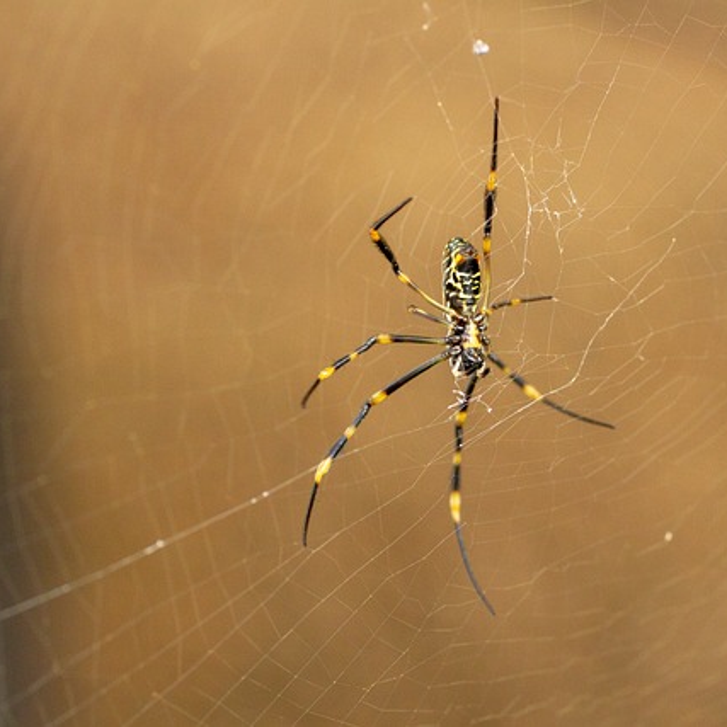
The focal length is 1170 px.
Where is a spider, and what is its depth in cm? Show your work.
Pixel: (455, 349)
Opposite edges: (480, 600), (496, 99)
Apparent span = √((496 − 480)² + (600 − 99)²) = 501 px
Actual span ≈ 10.2 cm
Distance = focal length × actual span ÷ apparent span = 1170 × 10.2 ÷ 501 = 23.8 cm
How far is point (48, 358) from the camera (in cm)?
23.1
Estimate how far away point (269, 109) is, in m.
0.236
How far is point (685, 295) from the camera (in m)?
0.277
